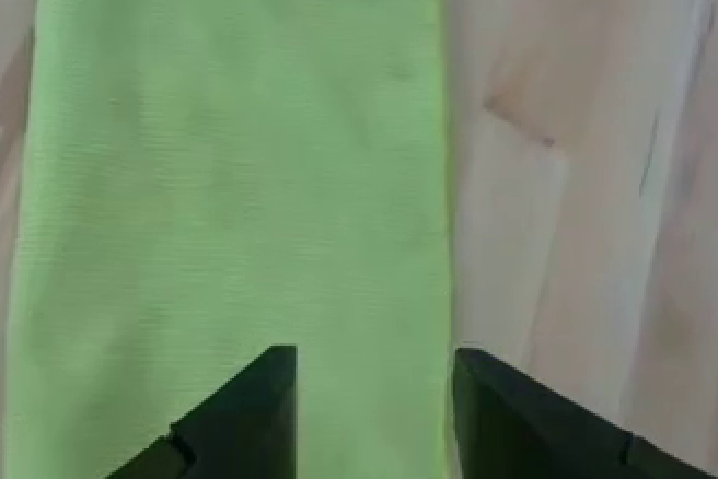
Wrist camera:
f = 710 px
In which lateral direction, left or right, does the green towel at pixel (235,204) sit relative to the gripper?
Left
